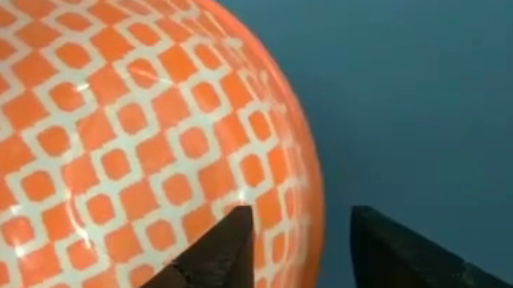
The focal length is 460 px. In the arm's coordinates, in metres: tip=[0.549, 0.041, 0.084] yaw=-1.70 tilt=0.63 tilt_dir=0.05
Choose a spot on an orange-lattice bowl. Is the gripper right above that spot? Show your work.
Orange-lattice bowl: pixel (81, 117)
Going straight down, the gripper lands at: (302, 228)
Error right in the picture: about -0.069 m
Error up in the picture: about 0.036 m
Picture right, in the arm's axes = (cos(yaw), sin(yaw)) = (cos(-1.70), sin(-1.70)) = (-0.129, -0.992)
Picture up, in the arm's axes = (-sin(yaw), cos(yaw)) = (0.992, -0.129)
Move = error right * picture right + error up * picture up = -0.069 * (-0.129, -0.992) + 0.036 * (0.992, -0.129) = (0.045, 0.064) m
New position = tip + move = (0.549, 0.041) + (0.045, 0.064) = (0.594, 0.105) m
Length of the move = sqrt(0.045^2 + 0.064^2) = 0.078 m
Lined up (within 0.02 m)? 0.078 >= 0.02, so no
